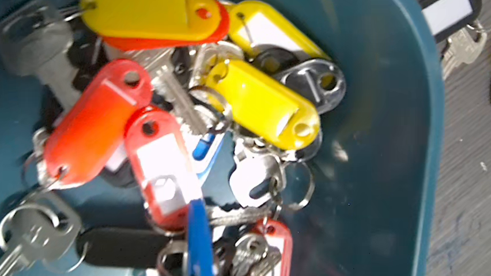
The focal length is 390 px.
Let's figure out how wide the red tag at 85,140 is.
Around 0.8 inches
Need to know how long the red tag at 85,140 is before moving on.
Around 1.9 inches
